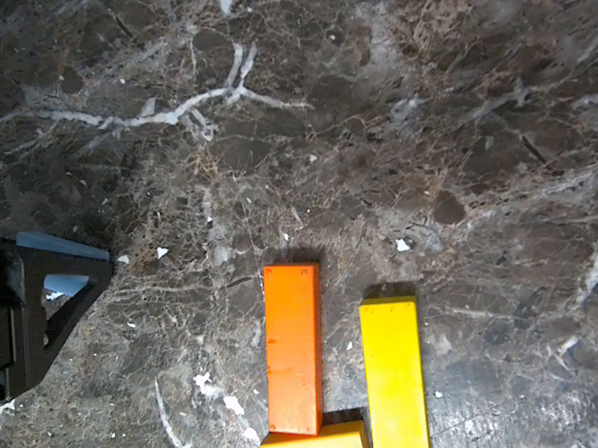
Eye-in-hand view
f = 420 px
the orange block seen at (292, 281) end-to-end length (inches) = 3
